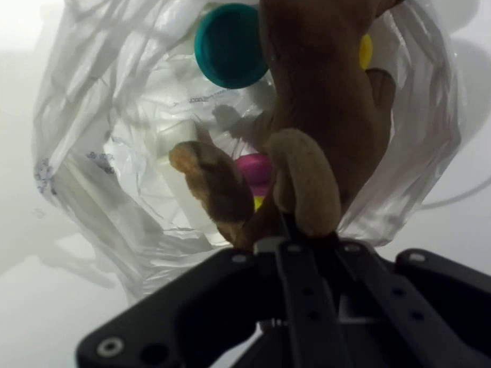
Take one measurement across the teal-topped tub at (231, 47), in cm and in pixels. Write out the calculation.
True size ~ 4.9 cm
Edge pixels: (221, 5), (236, 89)
Size in the image = sqrt((236 - 221)**2 + (89 - 5)**2) = 85 px
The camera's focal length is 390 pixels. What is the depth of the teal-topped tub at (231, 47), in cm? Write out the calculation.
Distance = focal length * true size / size in the image = 390 * 4.9 / 85 = 22.5 cm
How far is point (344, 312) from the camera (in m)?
0.116
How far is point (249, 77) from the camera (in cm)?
24.4
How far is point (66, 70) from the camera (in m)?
0.235
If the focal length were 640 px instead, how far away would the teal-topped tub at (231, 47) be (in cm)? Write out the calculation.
Distance = focal length * true size / size in the image = 640 * 4.9 / 85 = 36.9 cm
